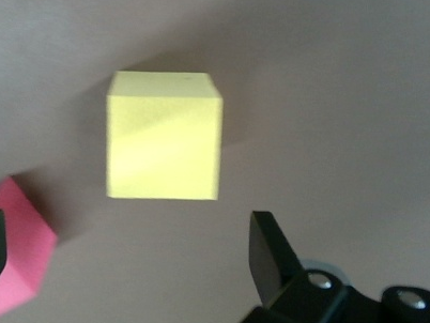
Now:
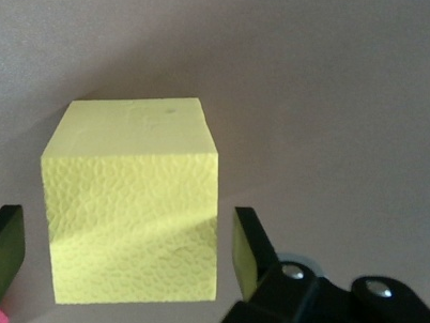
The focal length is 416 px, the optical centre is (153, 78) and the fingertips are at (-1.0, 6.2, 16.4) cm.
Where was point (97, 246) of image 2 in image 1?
[139, 156]
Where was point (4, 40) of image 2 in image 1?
[72, 25]
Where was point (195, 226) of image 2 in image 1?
[203, 145]
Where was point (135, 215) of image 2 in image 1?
[165, 137]
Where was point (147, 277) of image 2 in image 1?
[171, 180]
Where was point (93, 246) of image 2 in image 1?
[137, 156]
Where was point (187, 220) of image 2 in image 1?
[198, 142]
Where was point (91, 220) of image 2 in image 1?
[136, 139]
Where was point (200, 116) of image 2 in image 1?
[209, 81]
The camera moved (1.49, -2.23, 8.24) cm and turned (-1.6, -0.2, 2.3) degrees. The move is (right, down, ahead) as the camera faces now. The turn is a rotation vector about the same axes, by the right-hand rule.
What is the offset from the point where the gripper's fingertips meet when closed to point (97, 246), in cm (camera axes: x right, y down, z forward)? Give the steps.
Match in image 1: (139, 156)
Lens distortion: small
Corrected for the turn = (139, 156) rotated by (1.6, 0.2, -2.3) degrees = (143, 144)
Disparity in y = 144 − 246 = -102 px
Pixels from centre = 144 − 78 = 66 px
Depth = (focal length × move down − pixels from centre × move ahead) ÷ disparity = (416 × (-2.23) − 66 × 8.24) ÷ (-102) = (-927.68 − 543.84) ÷ (-102) = -1471.52 ÷ (-102) = 14.4 cm
Right of the camera = (x − centre x) × depth ÷ focal length = (97 − 153) × 14.4 ÷ 416 = -1.9 cm
Down from the camera = (y − centre y) × depth ÷ focal length = (246 − 78) × 14.4 ÷ 416 = 5.8 cm
Offset = (right, down, depth) − fingertips = (-1.9, 5.8, 14.4) − (-1.0, 6.2, 16.4) = (-0.9, -0.4, -2.0) cm
If I closed now, would that point be between the fingertips? yes
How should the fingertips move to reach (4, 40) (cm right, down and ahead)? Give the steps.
Match in image 1: (72, 25)
Lens distortion: small
Corrected for the turn = (72, 25) rotated by (1.6, 0.2, -2.3) degrees = (71, 16)
Disparity in x = 71 − 4 = 67 px
Pixels from centre = 71 − 153 = -82 px
Depth = (focal length × move right − pixels from centre × move ahead) ÷ disparity = (416 × 1.49 − (-82) × 8.24) ÷ 67 = (619.84 − (-675.68)) ÷ 67 = 1295.52 ÷ 67 = 19.3 cm
Right of the camera = (x − centre x) × depth ÷ focal length = (4 − 153) × 19.3 ÷ 416 = -6.9 cm
Down from the camera = (y − centre y) × depth ÷ focal length = (40 − 78) × 19.3 ÷ 416 = -1.8 cm
Offset = (right, down, depth) − fingertips = (-6.9, -1.8, 19.3) − (-1.0, 6.2, 16.4) = (-5.9, -8.0, 2.9) cm
If I closed now, would that point be between the fingertips? no
